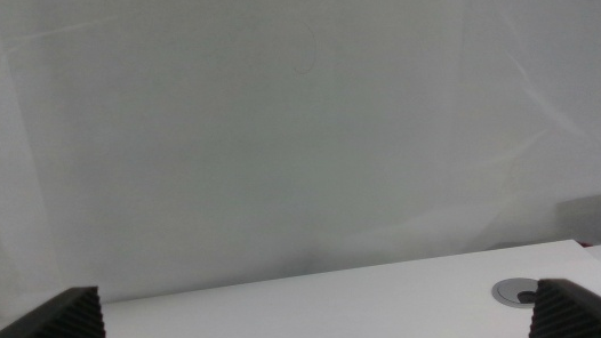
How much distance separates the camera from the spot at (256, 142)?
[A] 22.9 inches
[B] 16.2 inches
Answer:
A
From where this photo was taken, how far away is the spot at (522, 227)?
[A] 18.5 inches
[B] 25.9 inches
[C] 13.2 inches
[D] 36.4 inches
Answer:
B
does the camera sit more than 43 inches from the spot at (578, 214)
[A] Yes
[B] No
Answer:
B
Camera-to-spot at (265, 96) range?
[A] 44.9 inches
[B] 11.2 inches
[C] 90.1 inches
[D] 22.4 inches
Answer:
D
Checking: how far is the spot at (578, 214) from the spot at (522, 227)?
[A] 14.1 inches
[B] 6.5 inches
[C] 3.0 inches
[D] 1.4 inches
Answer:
C
